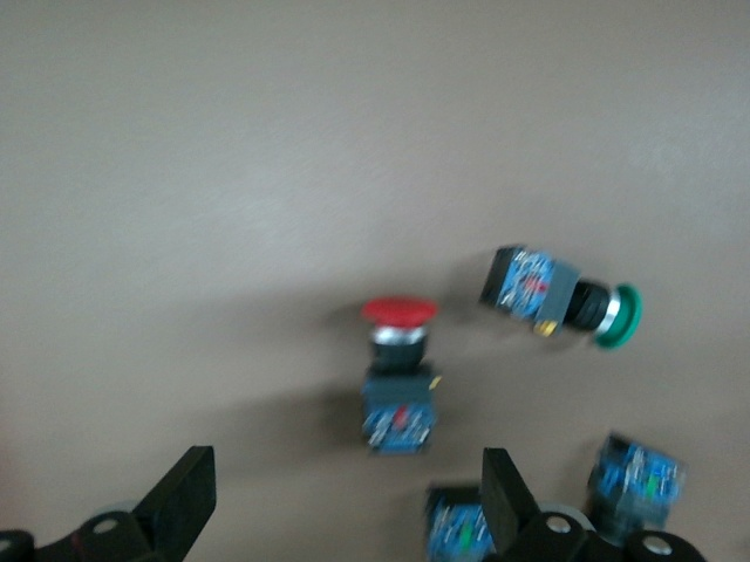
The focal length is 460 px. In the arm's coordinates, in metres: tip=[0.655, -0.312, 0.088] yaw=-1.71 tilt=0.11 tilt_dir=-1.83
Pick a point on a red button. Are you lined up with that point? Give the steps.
Red button: pixel (391, 310)
Going straight down, the gripper lands at: (342, 378)
Gap right in the picture ≈ 0.026 m
Gap up in the picture ≈ 0.041 m
Picture right, in the arm's axes = (cos(yaw), sin(yaw)) = (cos(-1.71), sin(-1.71)) = (-0.139, -0.990)
Picture up, in the arm's axes = (-sin(yaw), cos(yaw)) = (0.990, -0.139)
Move = gap right × picture right + gap up × picture up = 0.026 × (-0.139, -0.990) + 0.041 × (0.990, -0.139) = (0.037, -0.031) m
Target = tip + move = (0.655, -0.312) + (0.037, -0.031) = (0.692, -0.343) m
Distance to move = √(0.037² + (-0.031)²) = 0.048 m
Lined up (within 0.02 m)? 0.048 ≥ 0.02, so no
